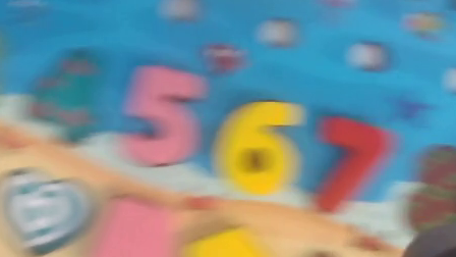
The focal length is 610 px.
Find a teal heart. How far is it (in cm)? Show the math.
Location: (48, 213)
Edge pixels: (7, 224), (83, 186)
Size in the image = √((83 − 7)² + (224 − 186)²) = 85 px
True size ≈ 3.5 cm
Distance from the camera = focal length × true size ÷ size in the image = 610 × 3.5 ÷ 85 = 25.1 cm
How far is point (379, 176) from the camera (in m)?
0.26
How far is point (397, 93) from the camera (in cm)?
25.7
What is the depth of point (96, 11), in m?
0.25
